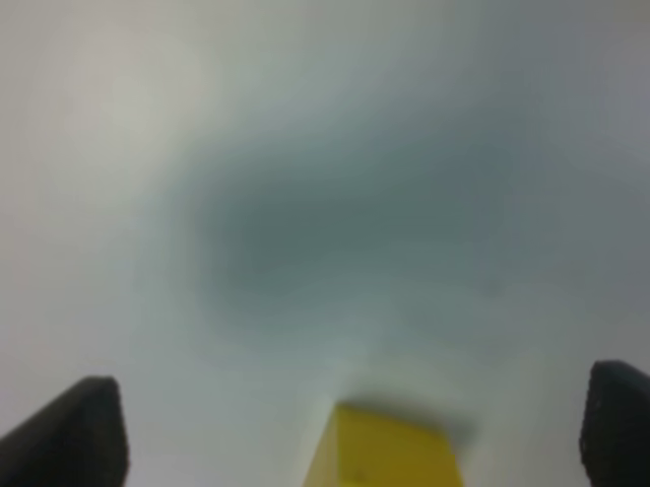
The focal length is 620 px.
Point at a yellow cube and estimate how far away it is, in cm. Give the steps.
Location: (386, 451)
Opposite edges: (318, 445), (450, 445)
Apparent size = 450 - 318 = 132 px
Real size ≈ 4.4 cm
Distance from the camera = focal length · real size / apparent size = 620 · 4.4 / 132 = 20.7 cm
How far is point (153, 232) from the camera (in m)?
0.179
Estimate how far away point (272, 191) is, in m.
0.177
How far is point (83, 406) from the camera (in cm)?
10.3
